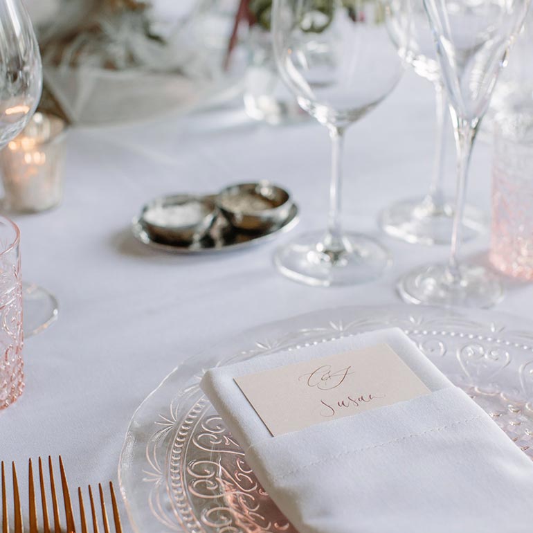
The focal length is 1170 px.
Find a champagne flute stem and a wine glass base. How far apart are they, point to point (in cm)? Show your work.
Champagne flute stem: pixel (462, 176), depth ≈ 72.8 cm
Wine glass base: pixel (329, 262), depth ≈ 78.8 cm
Gap in the image plane ≈ 9.6 cm
Depth gap = 78.8 - 72.8 = 6.0 cm
Distance = √(gap in the image plane² + depth gap²) = √(9.6² + 6.0²) = 11.3 cm
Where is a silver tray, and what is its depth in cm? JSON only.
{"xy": [217, 237], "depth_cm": 81.1}
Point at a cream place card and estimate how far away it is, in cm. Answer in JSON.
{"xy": [329, 388], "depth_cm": 60.8}
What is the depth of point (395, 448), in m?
0.569
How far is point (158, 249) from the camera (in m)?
0.800
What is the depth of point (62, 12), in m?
1.005
